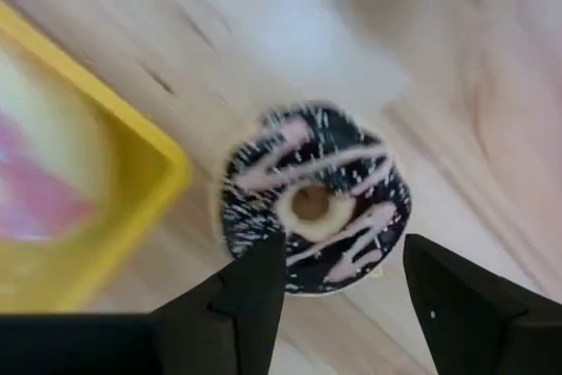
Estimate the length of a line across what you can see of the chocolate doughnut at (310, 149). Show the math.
Real span ≈ 7.2 cm
Edge pixels: (239, 148), (386, 256)
Span in the image = √((386 − 239)² + (256 − 148)²) = 182 px
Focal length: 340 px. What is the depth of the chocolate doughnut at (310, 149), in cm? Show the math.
Distance = focal length × real span / span in the image = 340 × 7.2 / 182 = 13.5 cm
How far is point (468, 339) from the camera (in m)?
0.069
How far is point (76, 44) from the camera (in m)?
0.138
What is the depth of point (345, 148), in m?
0.129
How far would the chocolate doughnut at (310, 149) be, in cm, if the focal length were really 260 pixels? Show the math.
Distance = focal length × real span / span in the image = 260 × 7.2 / 182 = 10.3 cm
